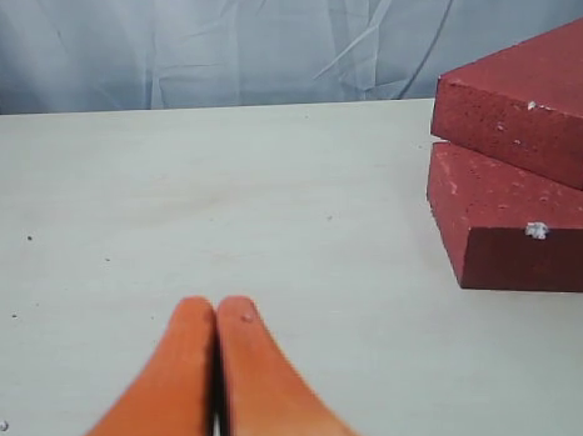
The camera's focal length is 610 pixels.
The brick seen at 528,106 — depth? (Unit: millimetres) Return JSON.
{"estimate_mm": 427}

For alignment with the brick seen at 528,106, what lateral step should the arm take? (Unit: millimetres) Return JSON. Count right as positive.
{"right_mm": 218}

